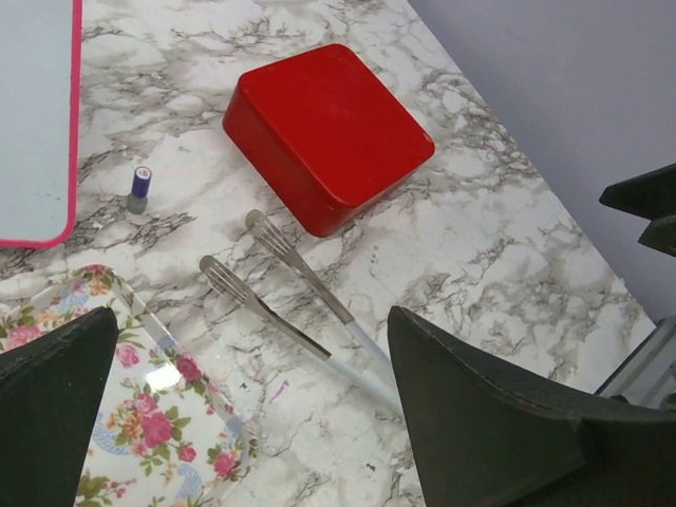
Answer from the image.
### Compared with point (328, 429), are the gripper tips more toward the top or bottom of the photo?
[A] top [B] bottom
A

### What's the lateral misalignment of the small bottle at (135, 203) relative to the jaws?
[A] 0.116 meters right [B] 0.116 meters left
B

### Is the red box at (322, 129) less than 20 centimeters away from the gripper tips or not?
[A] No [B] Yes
A

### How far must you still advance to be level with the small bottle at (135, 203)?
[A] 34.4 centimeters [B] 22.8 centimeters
B

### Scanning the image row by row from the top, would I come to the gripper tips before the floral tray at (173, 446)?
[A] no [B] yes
B

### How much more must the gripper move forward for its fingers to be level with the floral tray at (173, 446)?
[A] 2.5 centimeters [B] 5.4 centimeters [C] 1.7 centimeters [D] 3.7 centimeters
D

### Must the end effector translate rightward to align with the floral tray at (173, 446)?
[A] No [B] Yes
A

